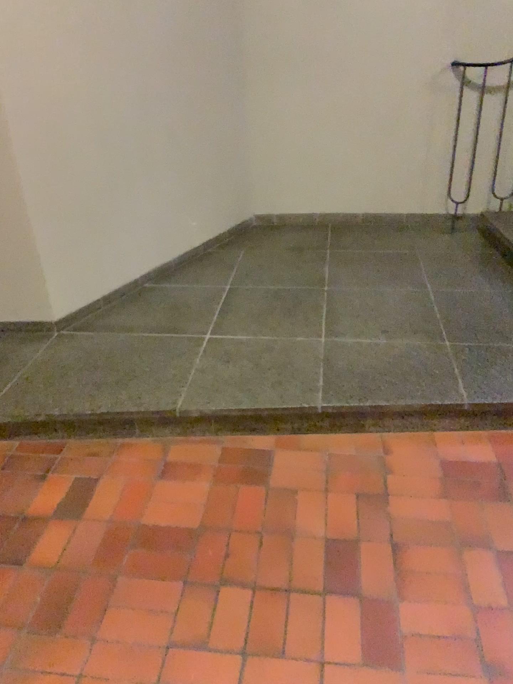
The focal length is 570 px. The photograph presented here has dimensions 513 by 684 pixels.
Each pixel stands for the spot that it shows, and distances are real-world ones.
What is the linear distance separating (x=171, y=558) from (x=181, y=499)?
250 mm

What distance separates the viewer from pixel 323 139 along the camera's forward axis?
3.88m

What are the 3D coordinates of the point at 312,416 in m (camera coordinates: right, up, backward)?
(0.22, -0.32, -2.22)

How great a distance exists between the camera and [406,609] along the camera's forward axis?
1.58 meters

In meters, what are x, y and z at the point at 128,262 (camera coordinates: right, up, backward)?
(-0.69, 0.40, -3.13)

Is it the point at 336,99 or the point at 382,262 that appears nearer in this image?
the point at 382,262

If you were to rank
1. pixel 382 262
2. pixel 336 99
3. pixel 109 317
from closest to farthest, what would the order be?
pixel 109 317
pixel 382 262
pixel 336 99

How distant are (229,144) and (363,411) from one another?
2246 mm

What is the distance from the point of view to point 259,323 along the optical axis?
2.78 meters

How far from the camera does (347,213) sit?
4.11 m

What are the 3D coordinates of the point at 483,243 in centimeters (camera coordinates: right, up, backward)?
(145, 58, -364)

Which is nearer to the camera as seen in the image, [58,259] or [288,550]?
[288,550]

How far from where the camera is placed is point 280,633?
5.02 ft

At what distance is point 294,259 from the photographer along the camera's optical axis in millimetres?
3508

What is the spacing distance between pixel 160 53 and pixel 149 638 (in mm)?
2731

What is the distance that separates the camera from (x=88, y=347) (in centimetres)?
264

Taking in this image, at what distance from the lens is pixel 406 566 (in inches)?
67.1

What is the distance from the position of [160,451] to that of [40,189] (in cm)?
127

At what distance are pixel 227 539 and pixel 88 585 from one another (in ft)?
1.42

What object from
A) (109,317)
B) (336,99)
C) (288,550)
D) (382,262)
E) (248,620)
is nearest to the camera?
(248,620)

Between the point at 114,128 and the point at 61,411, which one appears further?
the point at 114,128

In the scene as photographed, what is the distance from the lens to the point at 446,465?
2.07 metres

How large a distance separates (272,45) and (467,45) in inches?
47.2
